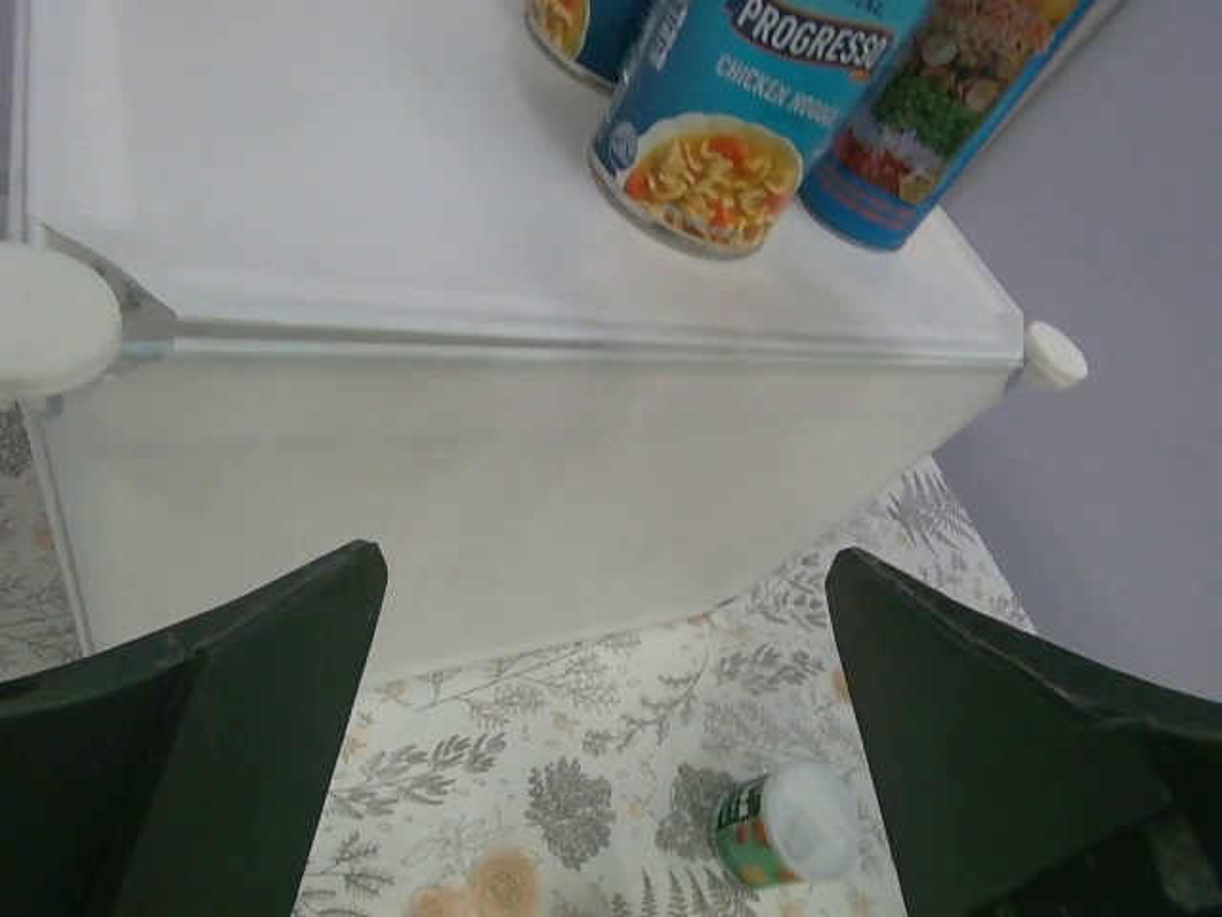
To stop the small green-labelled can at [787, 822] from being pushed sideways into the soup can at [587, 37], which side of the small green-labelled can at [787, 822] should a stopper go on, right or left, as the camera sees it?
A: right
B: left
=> B
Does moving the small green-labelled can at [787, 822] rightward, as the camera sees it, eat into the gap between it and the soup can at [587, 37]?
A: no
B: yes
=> A
